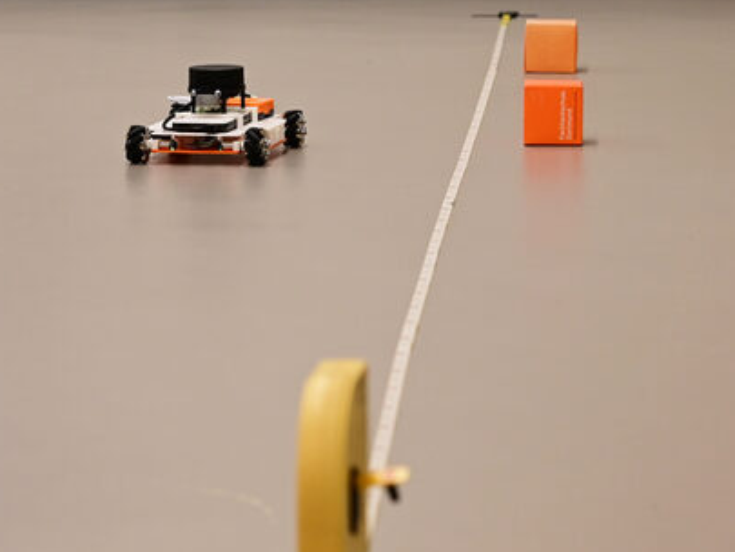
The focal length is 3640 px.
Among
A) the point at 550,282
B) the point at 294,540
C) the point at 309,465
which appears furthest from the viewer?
the point at 550,282

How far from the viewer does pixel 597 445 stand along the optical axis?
447 cm

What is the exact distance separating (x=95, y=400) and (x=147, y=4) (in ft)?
29.7

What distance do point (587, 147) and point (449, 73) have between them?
2.21 metres

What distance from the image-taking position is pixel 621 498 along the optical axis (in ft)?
13.6

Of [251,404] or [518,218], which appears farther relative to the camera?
[518,218]

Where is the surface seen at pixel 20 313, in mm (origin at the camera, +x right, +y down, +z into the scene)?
(-543, 58, 5713)

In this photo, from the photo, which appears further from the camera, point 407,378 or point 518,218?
point 518,218

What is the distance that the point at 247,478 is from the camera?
4289mm

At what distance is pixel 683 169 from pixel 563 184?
412 mm

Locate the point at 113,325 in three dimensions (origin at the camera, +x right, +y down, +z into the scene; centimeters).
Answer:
(-38, 8, 552)

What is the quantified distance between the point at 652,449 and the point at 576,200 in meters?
2.70

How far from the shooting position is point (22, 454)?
14.7ft

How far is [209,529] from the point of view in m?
4.00

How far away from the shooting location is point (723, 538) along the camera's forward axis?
392cm

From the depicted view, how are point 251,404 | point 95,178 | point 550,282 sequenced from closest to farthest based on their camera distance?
point 251,404
point 550,282
point 95,178

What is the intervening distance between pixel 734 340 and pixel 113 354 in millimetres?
903

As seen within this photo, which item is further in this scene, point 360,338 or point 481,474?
point 360,338

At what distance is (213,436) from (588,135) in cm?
404

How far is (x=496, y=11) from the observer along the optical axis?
13189mm

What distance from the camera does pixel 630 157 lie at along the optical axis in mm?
7997

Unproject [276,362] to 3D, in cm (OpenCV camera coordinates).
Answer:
(-13, 12, 515)

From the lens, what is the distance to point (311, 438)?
3.23m
